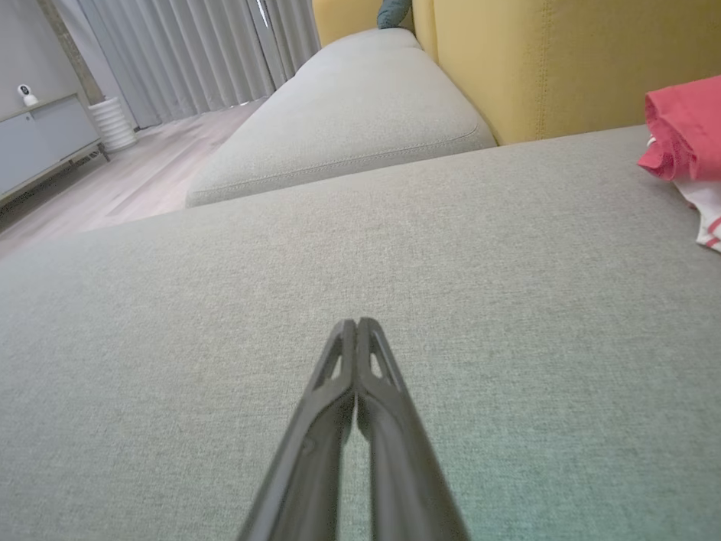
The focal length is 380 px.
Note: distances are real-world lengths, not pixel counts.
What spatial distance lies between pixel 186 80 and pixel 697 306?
431.4 centimetres

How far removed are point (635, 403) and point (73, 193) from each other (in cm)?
303.8

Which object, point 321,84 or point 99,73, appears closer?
point 321,84

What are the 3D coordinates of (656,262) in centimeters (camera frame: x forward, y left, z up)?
(21.3, -16.7, 0.5)

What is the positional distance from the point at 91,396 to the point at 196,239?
18.1 cm

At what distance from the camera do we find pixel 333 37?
2.641 metres

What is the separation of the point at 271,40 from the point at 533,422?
3.998m

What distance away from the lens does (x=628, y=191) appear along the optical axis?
27.8cm

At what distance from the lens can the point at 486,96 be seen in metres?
0.705

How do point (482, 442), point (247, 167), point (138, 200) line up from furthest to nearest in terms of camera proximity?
point (138, 200)
point (247, 167)
point (482, 442)

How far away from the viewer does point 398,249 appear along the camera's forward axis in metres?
0.271

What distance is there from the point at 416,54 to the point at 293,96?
1.542 feet

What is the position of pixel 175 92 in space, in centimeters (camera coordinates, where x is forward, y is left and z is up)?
(370.6, 179.0, 171.3)

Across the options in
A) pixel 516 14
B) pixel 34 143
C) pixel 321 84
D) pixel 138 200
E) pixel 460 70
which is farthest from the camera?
pixel 34 143

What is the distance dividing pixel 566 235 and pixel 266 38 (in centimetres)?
390.4

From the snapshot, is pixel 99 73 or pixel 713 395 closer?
pixel 713 395

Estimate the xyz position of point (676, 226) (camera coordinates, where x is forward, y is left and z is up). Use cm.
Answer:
(23.5, -19.5, 2.7)

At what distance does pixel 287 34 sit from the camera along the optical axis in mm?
3427

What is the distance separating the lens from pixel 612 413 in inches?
6.04

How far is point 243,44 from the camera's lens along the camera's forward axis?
3473 millimetres

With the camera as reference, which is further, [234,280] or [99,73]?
[99,73]

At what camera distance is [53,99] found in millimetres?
2508

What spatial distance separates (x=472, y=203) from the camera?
11.93 inches
